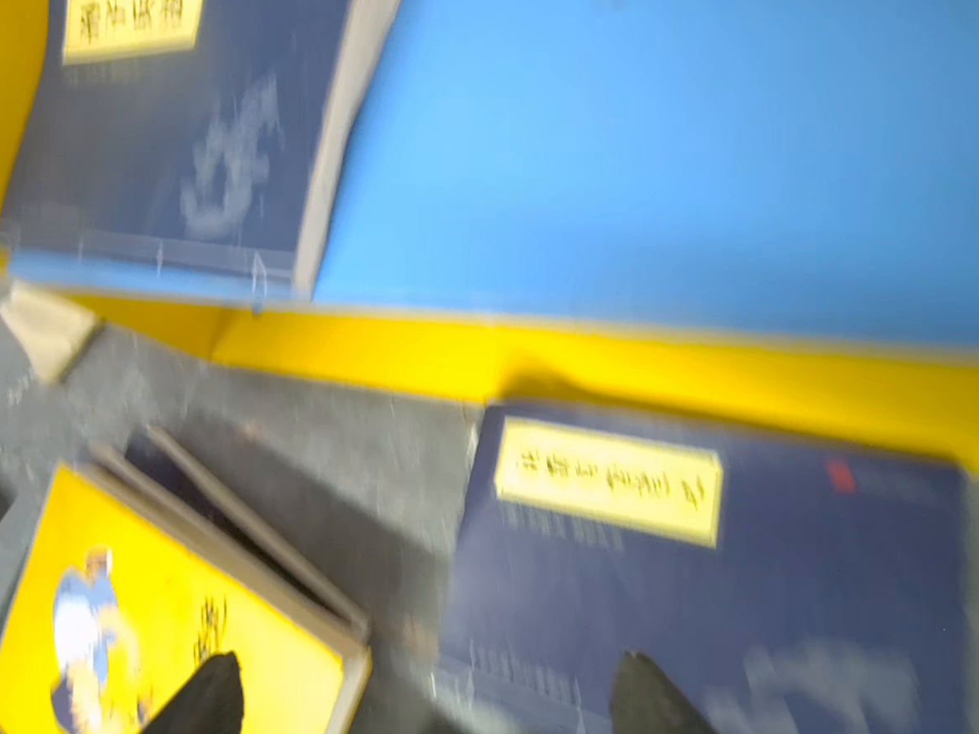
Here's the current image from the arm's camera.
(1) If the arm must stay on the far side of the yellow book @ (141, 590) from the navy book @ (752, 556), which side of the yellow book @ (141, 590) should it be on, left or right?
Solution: left
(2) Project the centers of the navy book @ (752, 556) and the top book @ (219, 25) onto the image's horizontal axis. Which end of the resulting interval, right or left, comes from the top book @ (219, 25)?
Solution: left
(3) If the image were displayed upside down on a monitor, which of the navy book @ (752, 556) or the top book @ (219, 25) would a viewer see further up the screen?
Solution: the navy book
